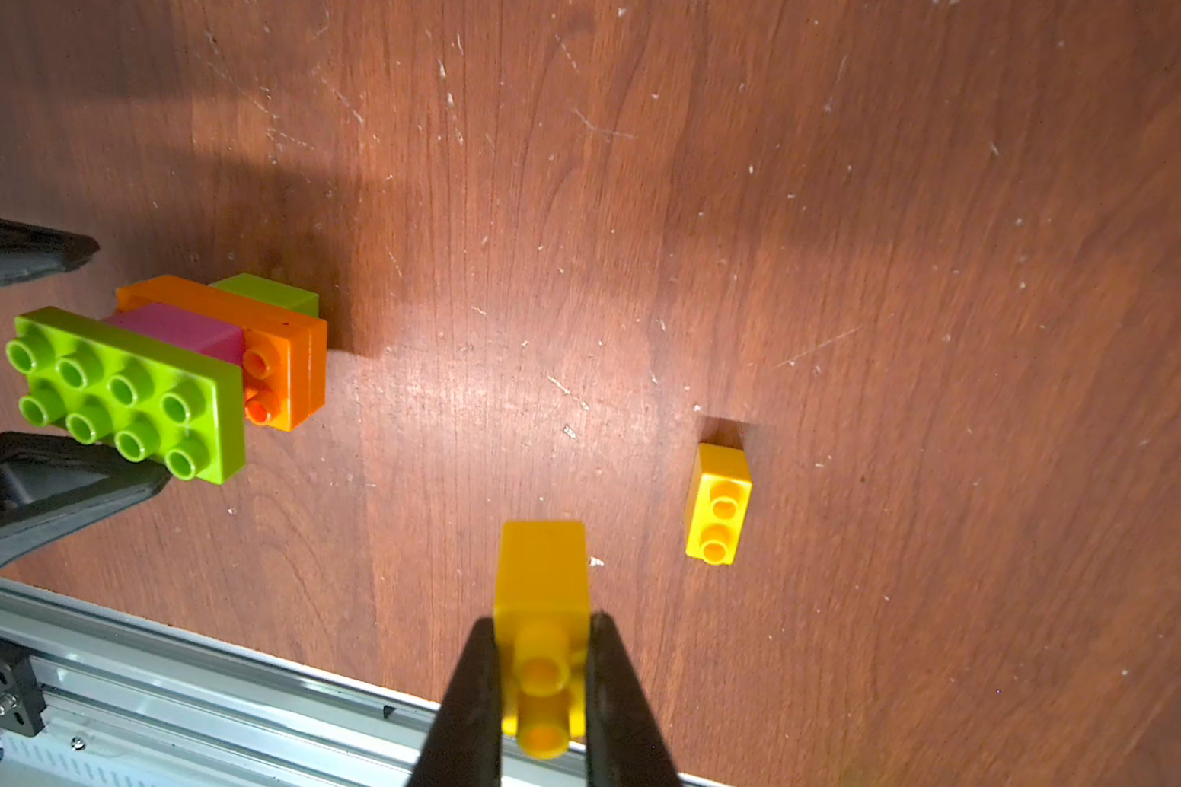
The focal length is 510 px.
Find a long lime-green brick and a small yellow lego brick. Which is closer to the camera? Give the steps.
Long lime-green brick: pixel (119, 348), depth ≈ 13.7 cm
Small yellow lego brick: pixel (719, 500), depth ≈ 16.0 cm
Comparison: 13.7 < 16.0
Answer: long lime-green brick
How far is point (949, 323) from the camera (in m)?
0.150
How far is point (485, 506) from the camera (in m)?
0.211
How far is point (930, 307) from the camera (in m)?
0.149
